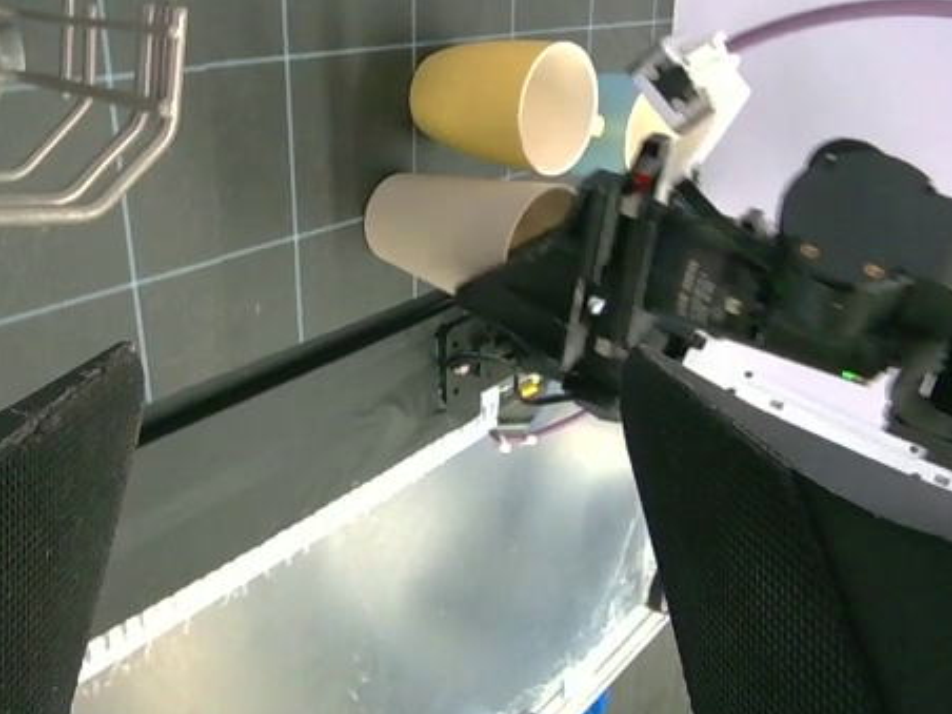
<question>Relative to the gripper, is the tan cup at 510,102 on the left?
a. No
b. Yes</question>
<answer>a</answer>
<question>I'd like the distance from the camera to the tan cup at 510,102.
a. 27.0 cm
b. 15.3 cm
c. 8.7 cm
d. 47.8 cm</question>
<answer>d</answer>
